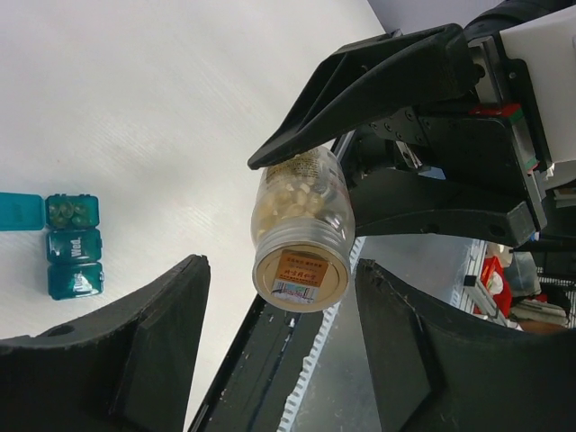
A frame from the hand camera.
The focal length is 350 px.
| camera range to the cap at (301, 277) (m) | 0.138 |
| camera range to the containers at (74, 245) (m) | 0.293 |
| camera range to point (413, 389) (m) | 0.081 |
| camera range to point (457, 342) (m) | 0.061 |
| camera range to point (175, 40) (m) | 0.386 |
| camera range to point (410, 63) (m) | 0.126 |
